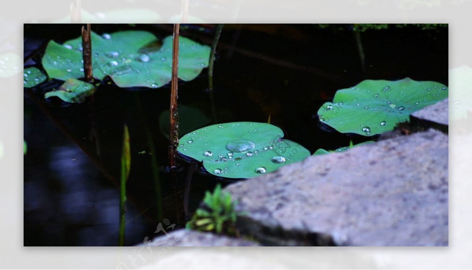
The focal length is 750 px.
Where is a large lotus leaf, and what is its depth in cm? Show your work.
Position in the image: (127, 59)
Endpoints: (42, 59), (207, 59)
Size in pixels = 207 − 42 = 165 px
Physical size ≈ 35.6 cm
Depth = focal length × physical size / size in pixels = 750 × 35.6 / 165 = 161.8 cm
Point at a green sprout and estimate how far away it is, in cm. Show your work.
Position in the image: (215, 214)
Endpoints: (197, 230), (231, 199)
Size in pixels = √((231 − 197)² + (230 − 199)²) = 46 px
Physical size ≈ 6.0 cm
Depth = focal length × physical size / size in pixels = 750 × 6.0 / 46 = 97.8 cm
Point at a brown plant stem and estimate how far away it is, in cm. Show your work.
Position in the image: (174, 103)
Endpoints: (172, 169), (176, 23)
Size in pixels = √((176 − 172)² + (169 − 23)²) = 146 px
Physical size ≈ 23.4 cm
Depth = focal length × physical size / size in pixels = 750 × 23.4 / 146 = 120.2 cm
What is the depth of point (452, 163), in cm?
105.3
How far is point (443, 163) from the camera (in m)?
1.050
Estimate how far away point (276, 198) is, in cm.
99.3
